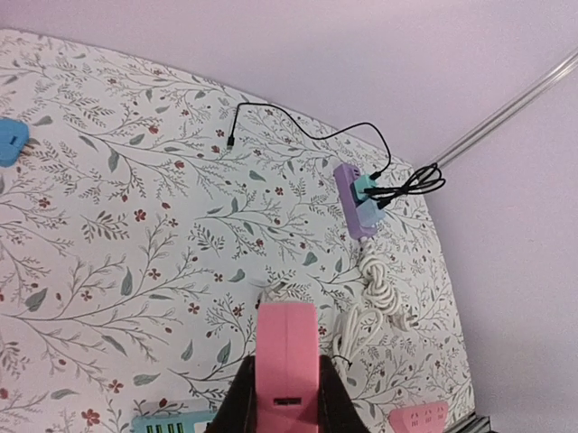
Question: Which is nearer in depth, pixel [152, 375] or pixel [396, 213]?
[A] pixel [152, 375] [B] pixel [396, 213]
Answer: [A]

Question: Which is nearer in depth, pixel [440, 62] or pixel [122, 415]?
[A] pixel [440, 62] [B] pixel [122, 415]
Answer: [B]

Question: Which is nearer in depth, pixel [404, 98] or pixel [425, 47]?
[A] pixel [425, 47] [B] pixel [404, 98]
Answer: [A]

